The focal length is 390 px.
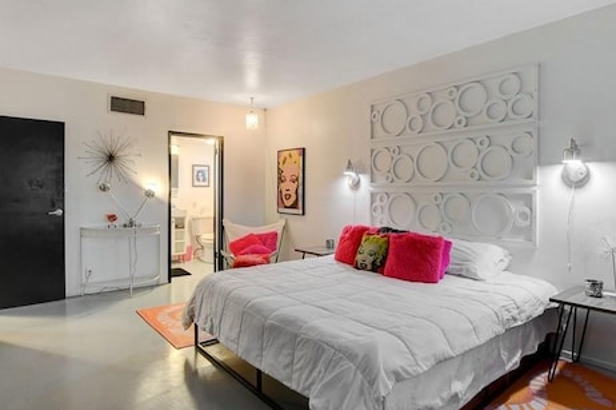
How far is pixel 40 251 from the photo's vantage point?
179 inches

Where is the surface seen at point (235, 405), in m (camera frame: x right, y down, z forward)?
(-0.44, 1.22, 2.42)

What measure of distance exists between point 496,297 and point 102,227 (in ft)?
14.9

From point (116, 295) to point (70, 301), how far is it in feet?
1.60

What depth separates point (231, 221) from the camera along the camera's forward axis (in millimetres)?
6011

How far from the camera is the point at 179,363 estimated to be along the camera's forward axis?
9.83 feet

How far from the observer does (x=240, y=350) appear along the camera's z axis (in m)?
2.47

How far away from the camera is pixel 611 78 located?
270 centimetres

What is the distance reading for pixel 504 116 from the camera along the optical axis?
3261mm

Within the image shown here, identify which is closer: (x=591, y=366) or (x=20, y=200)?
(x=591, y=366)

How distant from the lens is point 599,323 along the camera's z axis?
2815mm

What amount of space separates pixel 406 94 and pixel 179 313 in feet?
11.0

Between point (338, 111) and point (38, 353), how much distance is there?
12.8 ft

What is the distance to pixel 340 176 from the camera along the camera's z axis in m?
4.92

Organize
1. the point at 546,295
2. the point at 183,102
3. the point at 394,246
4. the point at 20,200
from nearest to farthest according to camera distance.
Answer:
1. the point at 546,295
2. the point at 394,246
3. the point at 20,200
4. the point at 183,102

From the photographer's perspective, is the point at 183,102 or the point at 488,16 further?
the point at 183,102

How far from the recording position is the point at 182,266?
22.9 ft

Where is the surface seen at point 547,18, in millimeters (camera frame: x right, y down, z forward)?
(1853, -1445, 2898)

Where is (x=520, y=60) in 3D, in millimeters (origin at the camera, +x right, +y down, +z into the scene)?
(1787, -1210, 3160)

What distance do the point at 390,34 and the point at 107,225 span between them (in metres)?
4.06

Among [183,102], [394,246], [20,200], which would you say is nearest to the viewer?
[394,246]

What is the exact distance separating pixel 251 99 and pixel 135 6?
2838mm
